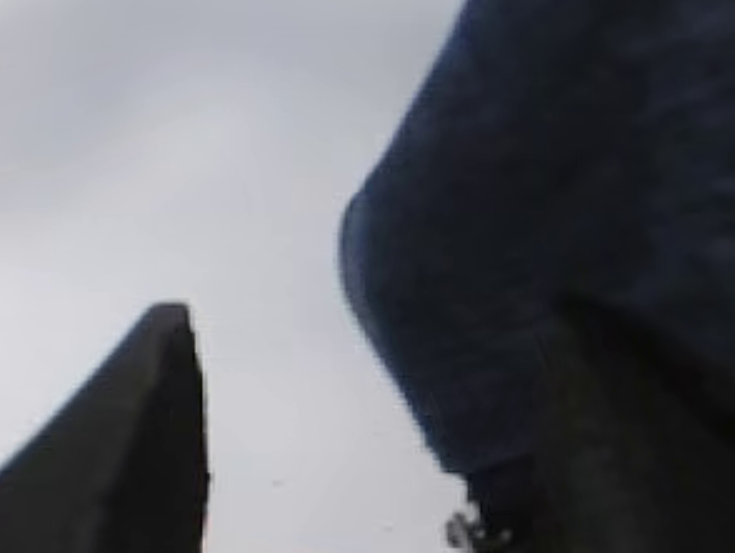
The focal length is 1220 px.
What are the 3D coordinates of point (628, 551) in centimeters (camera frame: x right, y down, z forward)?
(1.8, 1.9, 8.8)

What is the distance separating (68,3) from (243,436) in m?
0.127

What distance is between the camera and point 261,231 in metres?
0.288

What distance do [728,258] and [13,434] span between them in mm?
209

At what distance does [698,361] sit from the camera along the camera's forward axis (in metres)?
0.115

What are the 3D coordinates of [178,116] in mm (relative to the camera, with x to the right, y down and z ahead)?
(-47, -39, 301)

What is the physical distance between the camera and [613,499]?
0.302ft

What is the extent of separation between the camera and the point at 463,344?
4.79 inches

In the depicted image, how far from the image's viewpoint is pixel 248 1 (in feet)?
1.010

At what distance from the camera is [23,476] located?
3.49 inches

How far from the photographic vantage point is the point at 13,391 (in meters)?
0.285

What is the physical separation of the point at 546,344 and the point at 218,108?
0.656 feet

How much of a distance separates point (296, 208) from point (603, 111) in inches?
7.28

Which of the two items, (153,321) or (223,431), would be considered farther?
(223,431)

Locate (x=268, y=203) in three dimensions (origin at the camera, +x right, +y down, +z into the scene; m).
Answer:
(-0.023, -0.017, 0.290)

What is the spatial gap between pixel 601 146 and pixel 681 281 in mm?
14

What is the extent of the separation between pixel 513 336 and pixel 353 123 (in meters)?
0.178

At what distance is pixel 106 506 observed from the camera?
8.6 centimetres

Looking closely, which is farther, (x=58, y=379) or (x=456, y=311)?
(x=58, y=379)

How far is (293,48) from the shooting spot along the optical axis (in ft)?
0.988

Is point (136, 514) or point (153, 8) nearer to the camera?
point (136, 514)
